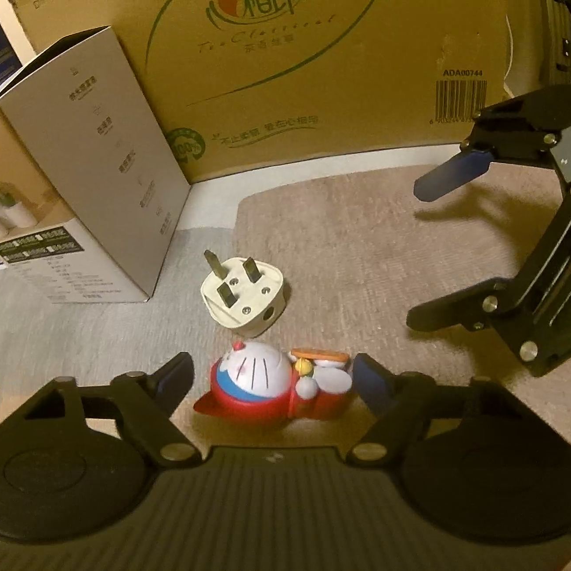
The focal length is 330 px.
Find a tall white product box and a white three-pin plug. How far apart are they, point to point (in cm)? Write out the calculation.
Tall white product box: pixel (107, 176), depth ≈ 19.0 cm
White three-pin plug: pixel (243, 297), depth ≈ 19.5 cm
Offset across the image ≈ 12.2 cm
Depth offset = 19.5 - 19.0 = 0.5 cm
Straight-line distance = √(offset across the image² + depth offset²) = √(12.2² + 0.5²) = 12.2 cm
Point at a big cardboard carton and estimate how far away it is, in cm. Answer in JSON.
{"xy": [327, 79], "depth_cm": 22.3}
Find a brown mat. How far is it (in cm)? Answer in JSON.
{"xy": [349, 246], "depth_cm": 22.2}
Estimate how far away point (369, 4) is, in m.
0.166
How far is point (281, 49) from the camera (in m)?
0.202
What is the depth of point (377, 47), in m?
0.196
